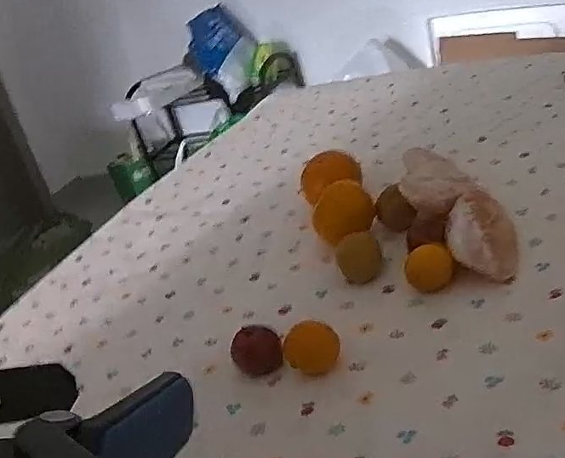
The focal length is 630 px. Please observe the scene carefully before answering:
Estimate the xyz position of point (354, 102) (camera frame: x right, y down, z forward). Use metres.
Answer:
(0.070, -0.126, 0.622)

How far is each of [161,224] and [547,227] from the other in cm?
29.5

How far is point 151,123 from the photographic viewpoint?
7.747 ft

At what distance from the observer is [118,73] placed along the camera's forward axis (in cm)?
253.1

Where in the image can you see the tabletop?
[452, 432]

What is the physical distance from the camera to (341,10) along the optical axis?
194.2cm

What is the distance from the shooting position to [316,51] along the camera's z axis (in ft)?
6.77

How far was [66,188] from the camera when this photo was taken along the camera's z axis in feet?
9.60

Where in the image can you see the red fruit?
[256,349]

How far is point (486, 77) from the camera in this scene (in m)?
0.57

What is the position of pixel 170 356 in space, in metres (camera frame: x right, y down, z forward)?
(-0.062, 0.069, 0.341)

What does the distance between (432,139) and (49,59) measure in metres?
2.59

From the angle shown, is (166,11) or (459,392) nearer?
(459,392)

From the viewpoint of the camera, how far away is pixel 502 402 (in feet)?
0.77

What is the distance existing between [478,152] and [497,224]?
13.0 cm

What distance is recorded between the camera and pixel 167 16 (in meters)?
2.28

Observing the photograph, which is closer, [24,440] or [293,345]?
[24,440]

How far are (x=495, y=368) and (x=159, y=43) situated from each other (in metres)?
2.31

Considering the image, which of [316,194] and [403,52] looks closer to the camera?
[316,194]
